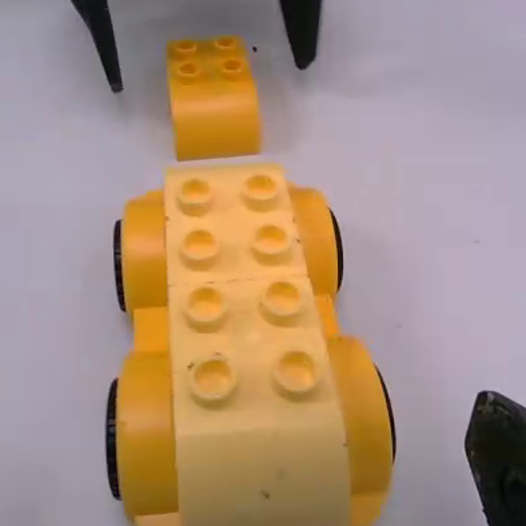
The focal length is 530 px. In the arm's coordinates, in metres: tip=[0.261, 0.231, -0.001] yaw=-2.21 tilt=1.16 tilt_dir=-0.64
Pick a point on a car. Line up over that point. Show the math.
Car: pixel (250, 362)
Going straight down, the gripper lands at: (215, 429)
Error right in the picture ≈ 0.006 m
Error up in the picture ≈ 0.013 m
Picture right, in the arm's axes = (cos(yaw), sin(yaw)) = (cos(-2.21), sin(-2.21)) = (-0.597, -0.803)
Picture up, in the arm's axes = (-sin(yaw), cos(yaw)) = (0.803, -0.597)
Move = error right × picture right + error up × picture up = 0.006 × (-0.597, -0.803) + 0.013 × (0.803, -0.597) = (0.007, -0.013) m
Goal = tip + move = (0.261, 0.231) + (0.007, -0.013) = (0.268, 0.218) m
Distance to move = √(0.007² + (-0.013)²) = 0.015 m
Lined up before moving (within 0.02 m)? 0.015 < 0.02, so yes
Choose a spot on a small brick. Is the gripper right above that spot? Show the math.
Small brick: pixel (212, 100)
Going straight down, the gripper lands at: (215, 429)
Error right in the picture ≈ 0.000 m
Error up in the picture ≈ 0.124 m
Picture right, in the arm's axes = (cos(yaw), sin(yaw)) = (cos(-2.21), sin(-2.21)) = (-0.597, -0.803)
Picture up, in the arm's axes = (-sin(yaw), cos(yaw)) = (0.803, -0.597)
Move = error right × picture right + error up × picture up = 0.000 × (-0.597, -0.803) + 0.124 × (0.803, -0.597) = (0.100, -0.074) m
Goal = tip + move = (0.261, 0.231) + (0.100, -0.074) = (0.361, 0.157) m
Distance to move = √(0.100² + (-0.074)²) = 0.124 m
Lined up (within 0.02 m)? 0.124 ≥ 0.02, so no
